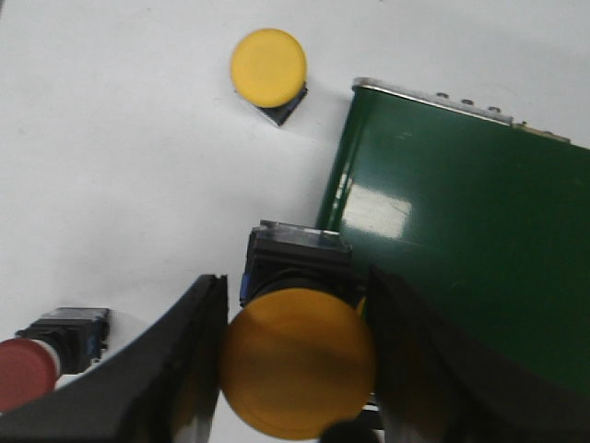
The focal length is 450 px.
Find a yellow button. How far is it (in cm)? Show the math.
Position in the image: (269, 65)
Edge pixels: (268, 29), (268, 107)
Apparent size = 107 - 29 = 78 px
Actual size ≈ 3.8 cm
Depth = focal length * actual size / apparent size = 450 * 3.8 / 78 = 21.9 cm
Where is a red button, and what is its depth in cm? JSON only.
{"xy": [28, 366], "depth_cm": 22.4}
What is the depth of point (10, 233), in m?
0.297
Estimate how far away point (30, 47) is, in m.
0.294
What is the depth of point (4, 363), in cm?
22.3
